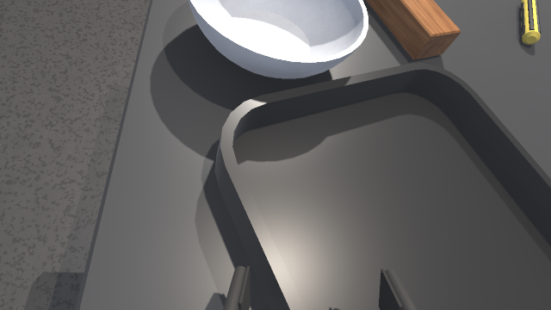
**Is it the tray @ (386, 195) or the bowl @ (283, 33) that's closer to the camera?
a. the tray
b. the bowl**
a

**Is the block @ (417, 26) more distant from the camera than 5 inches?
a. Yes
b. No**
a

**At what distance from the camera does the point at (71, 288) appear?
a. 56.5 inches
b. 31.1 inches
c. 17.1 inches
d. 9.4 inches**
b

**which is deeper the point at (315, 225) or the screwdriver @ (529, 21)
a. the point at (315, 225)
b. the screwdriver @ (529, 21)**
b

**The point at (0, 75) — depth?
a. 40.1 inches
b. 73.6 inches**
a

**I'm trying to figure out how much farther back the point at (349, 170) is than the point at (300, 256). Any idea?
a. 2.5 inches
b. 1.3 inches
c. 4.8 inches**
b

